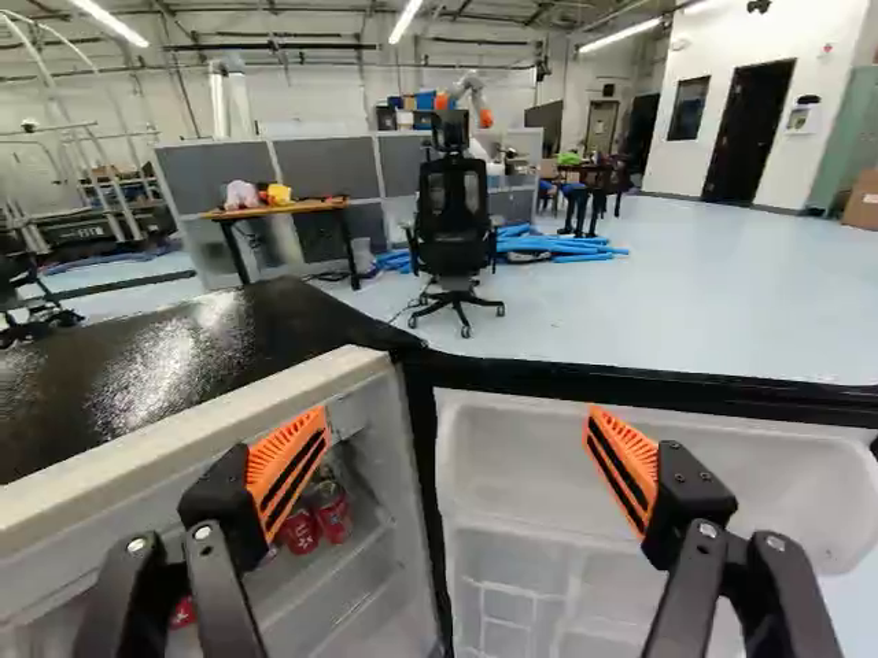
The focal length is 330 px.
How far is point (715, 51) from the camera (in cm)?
495.4
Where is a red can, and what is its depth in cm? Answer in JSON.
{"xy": [331, 499], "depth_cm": 53.6}
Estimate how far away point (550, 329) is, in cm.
201.4
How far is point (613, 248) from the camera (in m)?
3.26
